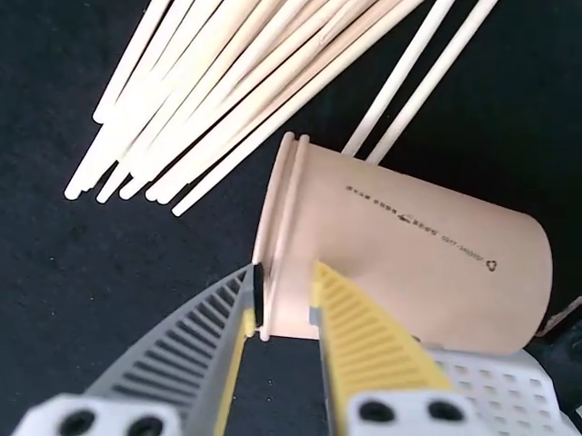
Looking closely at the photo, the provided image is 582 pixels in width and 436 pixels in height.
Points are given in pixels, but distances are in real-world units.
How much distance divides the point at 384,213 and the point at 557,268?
0.320 feet

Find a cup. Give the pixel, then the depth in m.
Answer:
[400,263], 0.133 m

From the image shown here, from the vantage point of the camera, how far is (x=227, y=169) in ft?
0.550

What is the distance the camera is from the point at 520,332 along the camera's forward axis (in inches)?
5.81

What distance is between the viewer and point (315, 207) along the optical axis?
13.0 cm

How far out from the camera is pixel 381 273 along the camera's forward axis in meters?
0.131

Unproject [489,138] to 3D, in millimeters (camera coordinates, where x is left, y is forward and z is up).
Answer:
(-80, 160, 29)

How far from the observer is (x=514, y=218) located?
151 mm

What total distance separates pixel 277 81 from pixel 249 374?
0.140 metres

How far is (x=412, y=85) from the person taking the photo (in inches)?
6.07

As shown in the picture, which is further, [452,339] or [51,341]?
[51,341]

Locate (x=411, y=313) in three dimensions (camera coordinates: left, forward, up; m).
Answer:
(-0.043, 0.137, -0.033)

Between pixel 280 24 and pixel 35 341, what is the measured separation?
0.187 meters

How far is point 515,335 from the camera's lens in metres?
0.148

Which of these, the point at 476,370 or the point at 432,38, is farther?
the point at 476,370

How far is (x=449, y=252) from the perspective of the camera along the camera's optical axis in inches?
5.47

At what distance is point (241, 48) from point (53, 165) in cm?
9.2

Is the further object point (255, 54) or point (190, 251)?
point (190, 251)
